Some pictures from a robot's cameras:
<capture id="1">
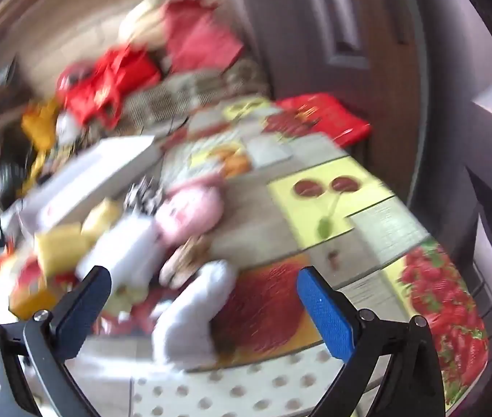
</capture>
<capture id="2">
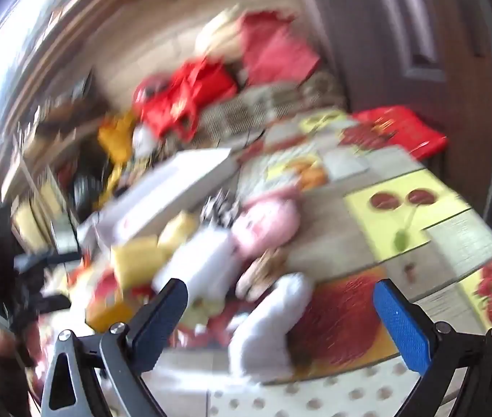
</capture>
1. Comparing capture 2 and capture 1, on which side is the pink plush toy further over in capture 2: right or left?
right
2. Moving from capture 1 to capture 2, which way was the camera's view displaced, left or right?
left
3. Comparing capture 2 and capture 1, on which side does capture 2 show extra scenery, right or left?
left
